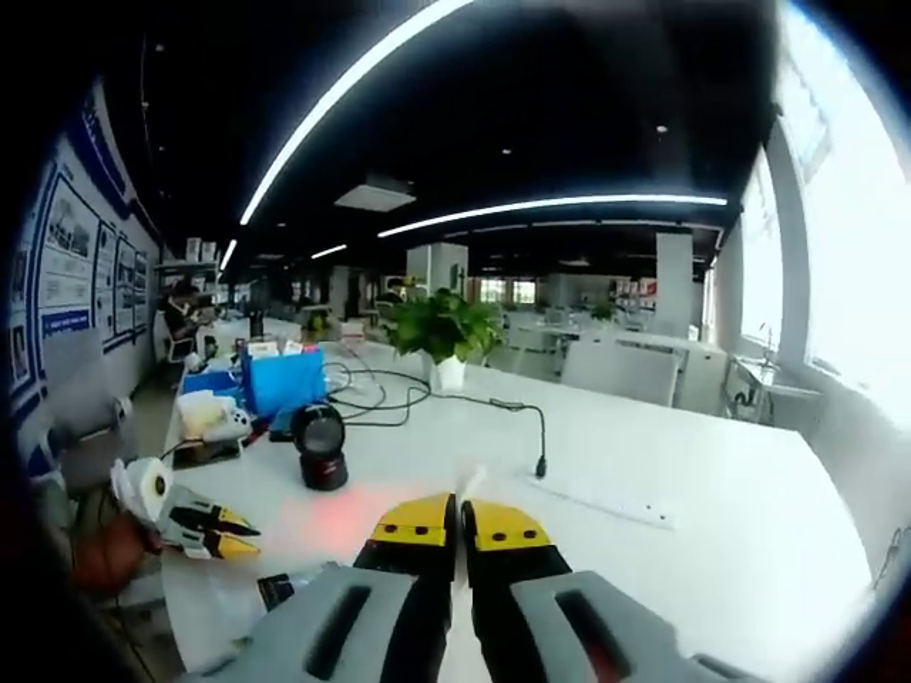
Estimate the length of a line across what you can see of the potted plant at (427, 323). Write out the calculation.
Physical span ≈ 25.7 cm
Opposite edges: (401, 304), (468, 354)
Apparent span = sqrt((468 - 401)^2 + (354 - 304)^2) = 84 px
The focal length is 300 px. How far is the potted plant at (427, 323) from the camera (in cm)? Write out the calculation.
Distance = focal length * physical span / apparent span = 300 * 25.7 / 84 = 91.8 cm
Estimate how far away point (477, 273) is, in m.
5.346
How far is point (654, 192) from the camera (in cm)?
293.2
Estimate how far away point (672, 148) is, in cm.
203.5
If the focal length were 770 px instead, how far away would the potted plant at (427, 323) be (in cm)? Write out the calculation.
Distance = focal length * physical span / apparent span = 770 * 25.7 / 84 = 235.6 cm
